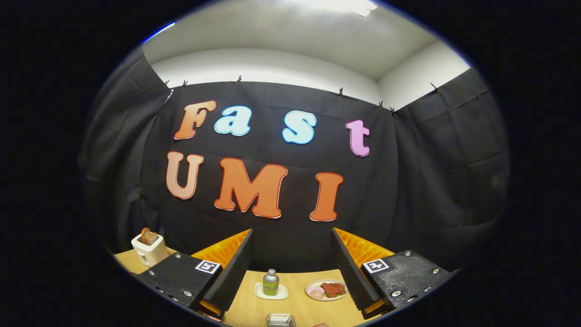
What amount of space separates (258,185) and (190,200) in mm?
414

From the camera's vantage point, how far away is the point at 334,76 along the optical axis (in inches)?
49.68

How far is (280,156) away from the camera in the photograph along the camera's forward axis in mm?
764

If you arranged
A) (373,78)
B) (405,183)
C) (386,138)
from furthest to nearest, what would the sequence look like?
(373,78) > (386,138) > (405,183)

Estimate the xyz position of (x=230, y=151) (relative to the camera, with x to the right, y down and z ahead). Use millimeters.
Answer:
(-335, -112, 740)

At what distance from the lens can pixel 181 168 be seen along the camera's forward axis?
0.688m

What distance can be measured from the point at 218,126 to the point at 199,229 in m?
0.685

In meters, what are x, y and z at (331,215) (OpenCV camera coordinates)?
(0.202, 0.289, 0.752)

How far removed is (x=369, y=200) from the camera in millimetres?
784

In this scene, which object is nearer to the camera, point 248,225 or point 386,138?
point 248,225

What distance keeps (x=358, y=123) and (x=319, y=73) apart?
0.888 metres

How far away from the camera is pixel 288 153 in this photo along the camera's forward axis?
2.530ft

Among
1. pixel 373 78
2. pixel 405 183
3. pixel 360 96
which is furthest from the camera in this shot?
pixel 373 78

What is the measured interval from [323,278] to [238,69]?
1.960m

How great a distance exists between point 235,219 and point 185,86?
3.964 ft

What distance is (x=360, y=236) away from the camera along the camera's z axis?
0.741m

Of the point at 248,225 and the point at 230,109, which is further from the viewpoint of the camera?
the point at 230,109

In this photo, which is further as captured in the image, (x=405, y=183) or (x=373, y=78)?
(x=373, y=78)

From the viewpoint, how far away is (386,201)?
790mm

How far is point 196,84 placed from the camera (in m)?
0.774

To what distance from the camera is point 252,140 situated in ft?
2.502

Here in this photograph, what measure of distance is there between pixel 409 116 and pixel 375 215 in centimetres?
85.6

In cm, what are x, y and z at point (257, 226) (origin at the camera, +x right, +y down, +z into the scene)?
(-18.7, 33.5, 69.4)
